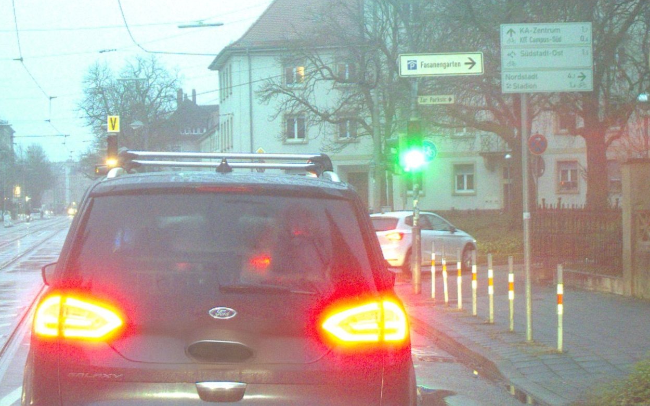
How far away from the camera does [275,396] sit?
24.6ft

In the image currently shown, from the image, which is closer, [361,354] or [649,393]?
[361,354]

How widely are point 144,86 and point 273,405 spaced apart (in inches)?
1454

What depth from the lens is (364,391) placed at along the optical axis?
24.8 feet

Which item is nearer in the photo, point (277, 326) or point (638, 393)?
point (277, 326)

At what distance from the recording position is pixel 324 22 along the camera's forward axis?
31.5 meters

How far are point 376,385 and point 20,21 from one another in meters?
36.6

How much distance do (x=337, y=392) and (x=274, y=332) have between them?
37cm

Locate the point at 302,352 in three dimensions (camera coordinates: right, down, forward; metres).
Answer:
(-0.10, 0.63, 7.54)

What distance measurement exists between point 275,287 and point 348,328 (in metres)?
0.36

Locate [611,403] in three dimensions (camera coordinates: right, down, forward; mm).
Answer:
(2116, 1469, 13214)

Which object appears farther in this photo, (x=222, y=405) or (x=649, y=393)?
(x=649, y=393)

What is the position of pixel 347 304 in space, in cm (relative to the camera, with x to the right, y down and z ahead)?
(10, 43, 766)

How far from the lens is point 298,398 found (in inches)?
294

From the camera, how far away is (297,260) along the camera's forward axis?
7.59m

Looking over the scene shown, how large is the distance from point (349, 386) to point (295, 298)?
1.49 ft

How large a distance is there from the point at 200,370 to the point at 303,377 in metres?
0.45

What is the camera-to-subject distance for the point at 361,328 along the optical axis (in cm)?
760

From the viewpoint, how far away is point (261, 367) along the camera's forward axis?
7489mm

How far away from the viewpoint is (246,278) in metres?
7.60

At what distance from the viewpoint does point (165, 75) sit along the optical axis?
1729 inches
